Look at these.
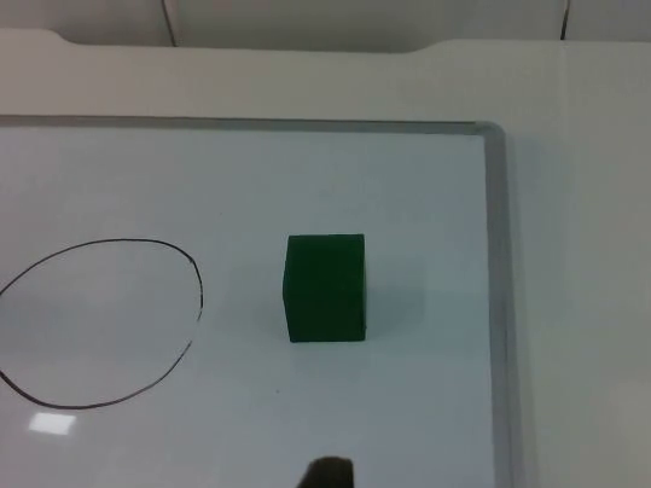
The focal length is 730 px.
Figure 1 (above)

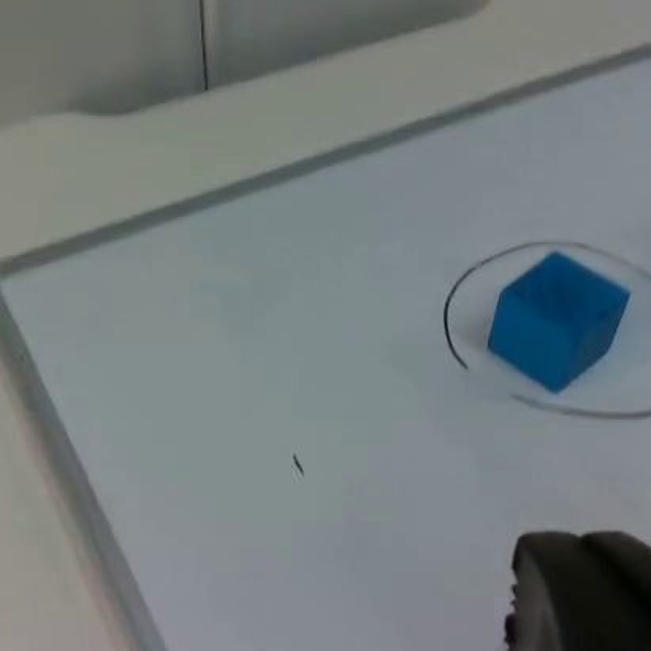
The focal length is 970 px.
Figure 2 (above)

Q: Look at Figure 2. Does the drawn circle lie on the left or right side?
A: right
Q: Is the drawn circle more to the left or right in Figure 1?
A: left
